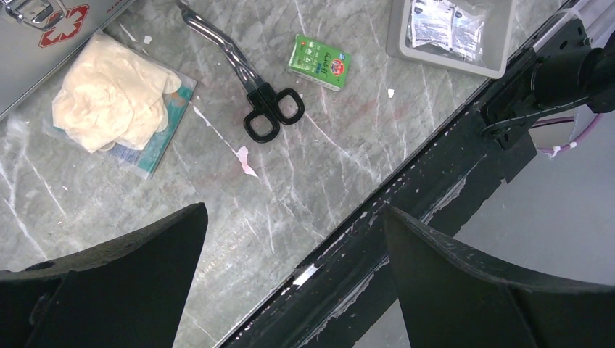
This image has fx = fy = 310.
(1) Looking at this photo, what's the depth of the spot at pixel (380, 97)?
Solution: 34.3 cm
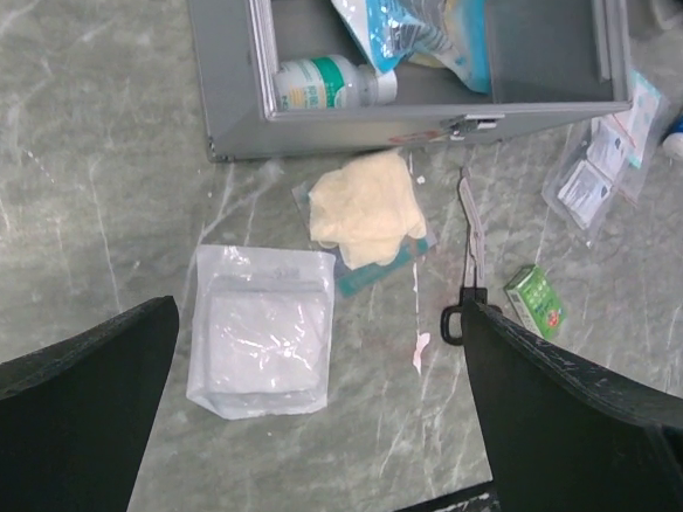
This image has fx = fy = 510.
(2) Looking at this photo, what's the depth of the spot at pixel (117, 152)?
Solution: 29.8 cm
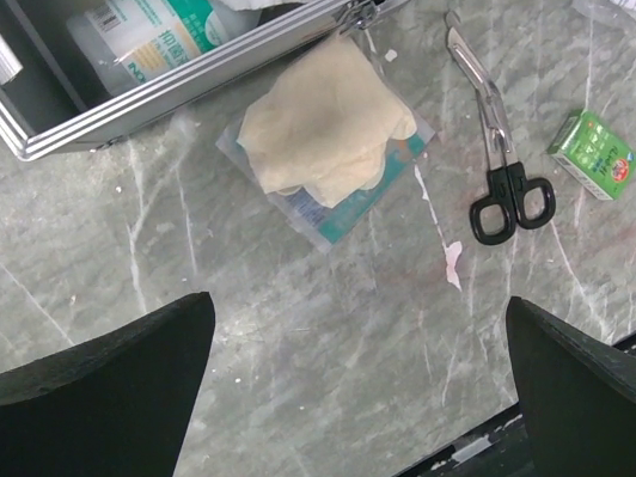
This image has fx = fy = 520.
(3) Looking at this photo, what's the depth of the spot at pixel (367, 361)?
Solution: 32.6 cm
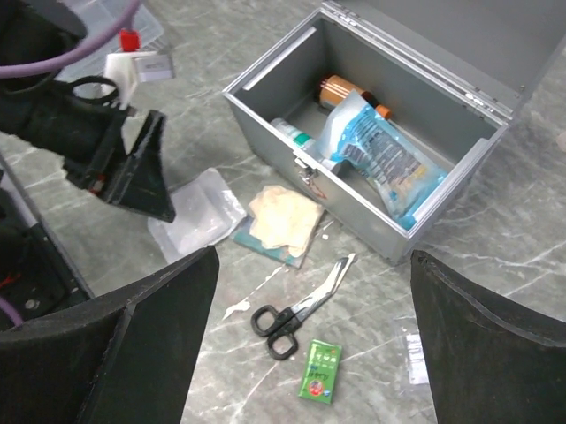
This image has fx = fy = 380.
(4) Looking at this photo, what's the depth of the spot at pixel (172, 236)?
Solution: 50.1 cm
